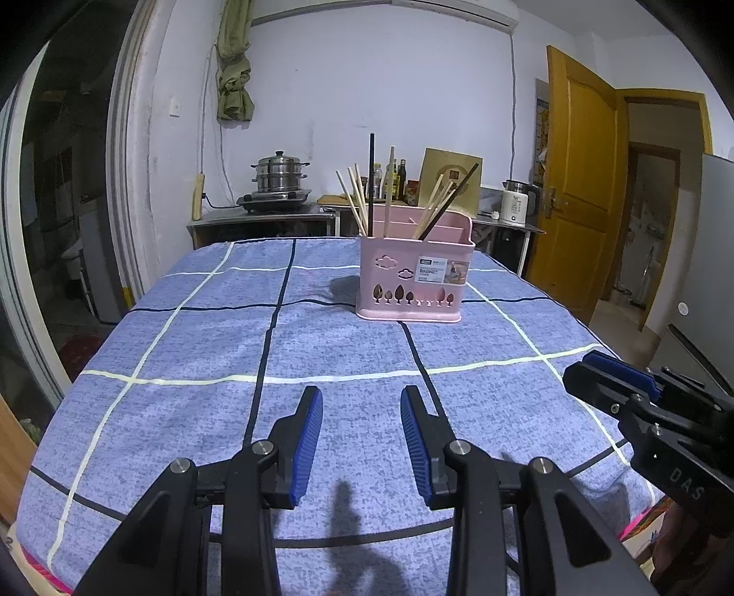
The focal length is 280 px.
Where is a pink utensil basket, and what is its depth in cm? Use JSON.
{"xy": [408, 280], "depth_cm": 35.0}
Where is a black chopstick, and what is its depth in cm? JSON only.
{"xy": [424, 230], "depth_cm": 31.6}
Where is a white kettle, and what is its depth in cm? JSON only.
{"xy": [513, 212], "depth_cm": 121.6}
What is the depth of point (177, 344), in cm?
28.9
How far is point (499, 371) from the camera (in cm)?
28.1
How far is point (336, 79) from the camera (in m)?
1.210
